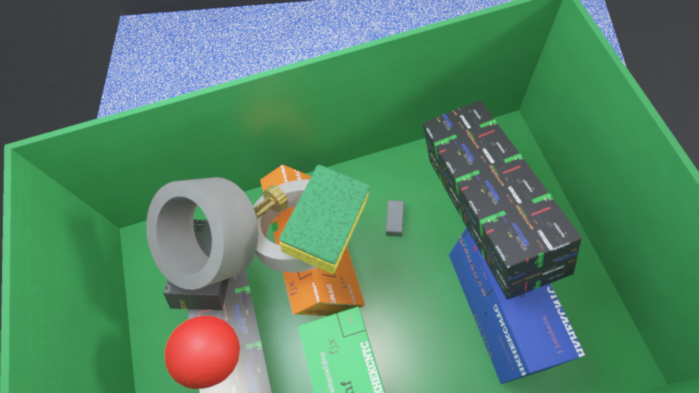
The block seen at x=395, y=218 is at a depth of 0.64 m.
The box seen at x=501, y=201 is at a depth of 0.48 m.
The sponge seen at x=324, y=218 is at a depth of 0.47 m.
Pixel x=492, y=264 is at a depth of 0.49 m.
